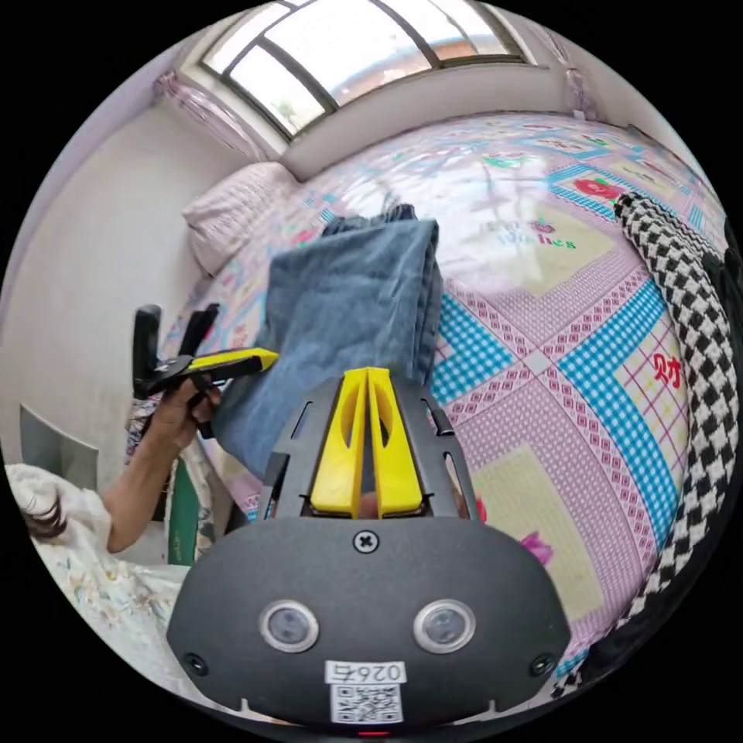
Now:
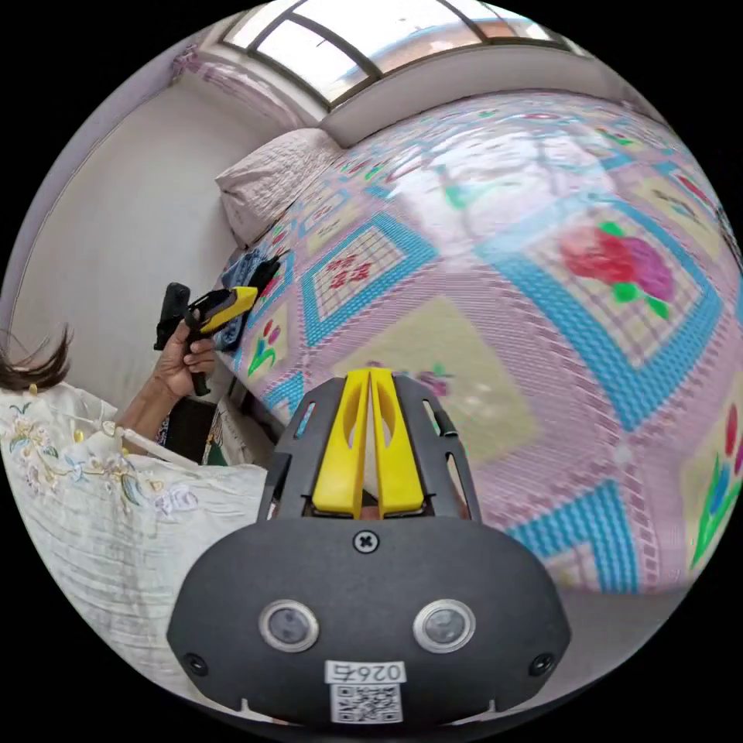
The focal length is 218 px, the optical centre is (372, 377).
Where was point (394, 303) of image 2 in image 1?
hidden
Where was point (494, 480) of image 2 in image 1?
[258, 489]
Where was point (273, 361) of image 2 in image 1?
hidden
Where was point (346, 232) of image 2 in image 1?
[253, 293]
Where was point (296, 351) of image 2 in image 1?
hidden
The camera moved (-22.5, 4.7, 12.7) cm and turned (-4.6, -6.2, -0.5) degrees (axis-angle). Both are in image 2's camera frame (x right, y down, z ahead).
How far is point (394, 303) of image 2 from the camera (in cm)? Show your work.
Match in image 1: hidden, so can't triangulate
Depth ≈ 27.8 cm
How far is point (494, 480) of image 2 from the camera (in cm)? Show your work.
Match in image 1: (258, 489)
Lens distortion: too large to triangulate
Depth ≈ 14.9 cm
